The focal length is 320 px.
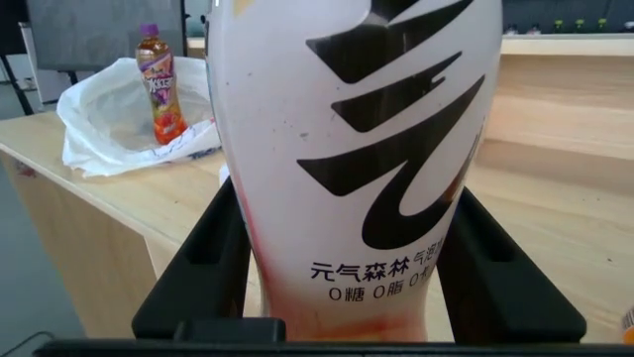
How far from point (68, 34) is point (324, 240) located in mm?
1180

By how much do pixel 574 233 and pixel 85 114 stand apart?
29.98 inches

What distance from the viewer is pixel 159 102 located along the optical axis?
618mm

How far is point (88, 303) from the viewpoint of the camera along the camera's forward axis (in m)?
1.123

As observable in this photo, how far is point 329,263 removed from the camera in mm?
77

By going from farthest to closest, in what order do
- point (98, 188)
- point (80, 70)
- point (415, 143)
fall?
point (80, 70)
point (98, 188)
point (415, 143)

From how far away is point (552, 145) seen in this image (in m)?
0.537

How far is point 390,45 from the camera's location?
5.5cm

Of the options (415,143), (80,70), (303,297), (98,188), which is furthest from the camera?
(80,70)

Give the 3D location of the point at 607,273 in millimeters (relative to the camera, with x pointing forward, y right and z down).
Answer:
(298, 268, 87)

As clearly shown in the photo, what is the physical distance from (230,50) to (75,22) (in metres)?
1.144

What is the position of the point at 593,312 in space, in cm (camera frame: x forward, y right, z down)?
(26.1, 22.4, 10.8)

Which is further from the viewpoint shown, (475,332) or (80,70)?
(80,70)

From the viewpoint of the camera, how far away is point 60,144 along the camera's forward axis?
0.686 m

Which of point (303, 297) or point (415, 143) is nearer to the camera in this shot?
point (415, 143)

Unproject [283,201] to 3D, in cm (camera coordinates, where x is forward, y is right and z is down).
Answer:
(7.1, -0.7, 0.5)

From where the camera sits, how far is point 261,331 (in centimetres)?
6.1

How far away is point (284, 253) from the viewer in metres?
0.079

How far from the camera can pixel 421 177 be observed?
69mm

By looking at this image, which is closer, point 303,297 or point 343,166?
point 343,166

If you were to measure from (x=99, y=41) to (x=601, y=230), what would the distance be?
3.784 feet

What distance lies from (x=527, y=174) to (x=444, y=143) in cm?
49.6

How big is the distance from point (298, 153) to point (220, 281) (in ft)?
0.121
